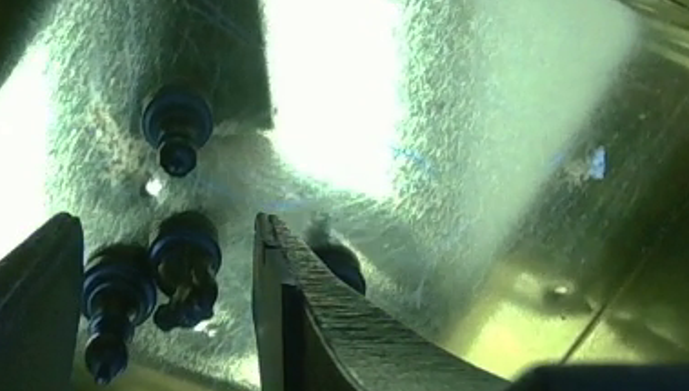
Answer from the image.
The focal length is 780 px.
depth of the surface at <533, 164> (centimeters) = 19.5
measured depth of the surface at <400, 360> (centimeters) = 8.3
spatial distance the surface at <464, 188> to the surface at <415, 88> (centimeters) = 2.9
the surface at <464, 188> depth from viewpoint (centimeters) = 19.5
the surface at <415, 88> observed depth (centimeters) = 18.1
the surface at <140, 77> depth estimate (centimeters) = 16.7
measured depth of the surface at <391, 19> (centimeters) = 17.2
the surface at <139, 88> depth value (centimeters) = 16.8
